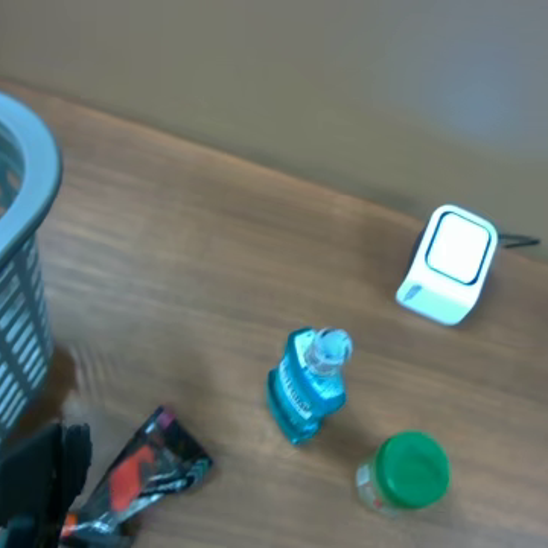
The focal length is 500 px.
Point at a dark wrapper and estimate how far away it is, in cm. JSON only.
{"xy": [163, 463], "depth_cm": 45.5}
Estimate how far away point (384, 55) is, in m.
0.55
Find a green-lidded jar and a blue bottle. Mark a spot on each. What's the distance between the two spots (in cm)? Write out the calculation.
Green-lidded jar: at (404, 477), depth ≈ 43.7 cm
Blue bottle: at (305, 382), depth ≈ 41.6 cm
Offset across the image ≈ 12.5 cm
Depth offset = 43.7 − 41.6 = 2.1 cm
Distance = √(offset across the image² + depth offset²) = √(12.5² + 2.1²) = 12.7 cm
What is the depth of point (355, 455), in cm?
52.2
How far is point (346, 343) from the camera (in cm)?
39.0
